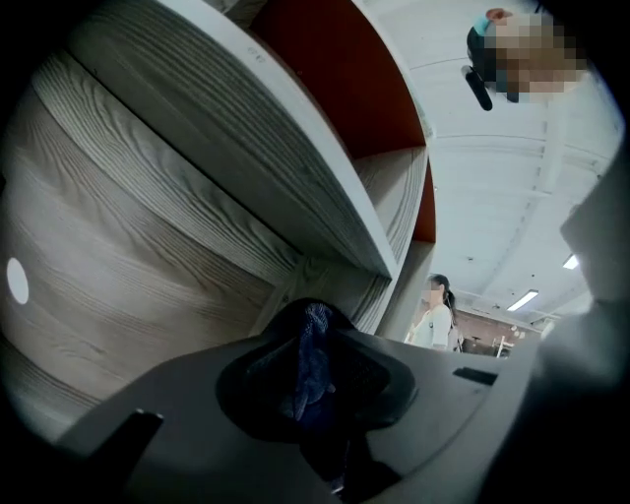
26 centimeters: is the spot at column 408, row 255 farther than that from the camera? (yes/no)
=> yes
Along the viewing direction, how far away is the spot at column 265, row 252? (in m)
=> about 0.155 meters
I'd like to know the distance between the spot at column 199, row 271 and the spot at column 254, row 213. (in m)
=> about 0.081 meters
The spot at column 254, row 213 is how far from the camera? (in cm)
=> about 13.4 centimeters
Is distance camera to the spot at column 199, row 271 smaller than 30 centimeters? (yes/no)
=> yes
